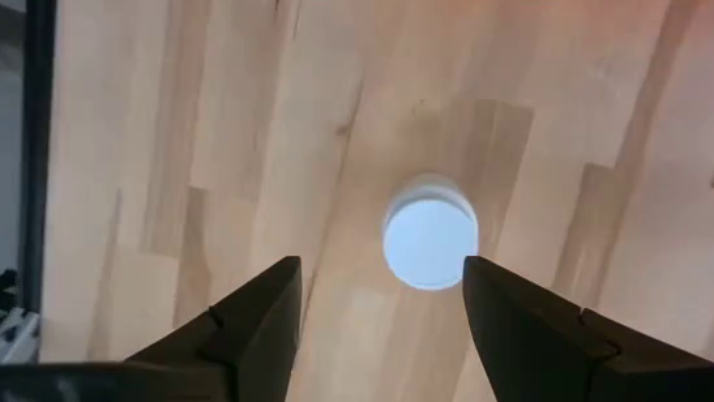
[INFO] lens-to-spot at (645, 223) distance: 21 cm
[INFO] measured distance the spot at (88, 11) to the spot at (645, 223): 32 cm
[INFO] the spot at (272, 307) to the spot at (578, 264) straight line: 19 cm
[INFO] true distance the spot at (598, 187) to the spot at (48, 125): 31 cm
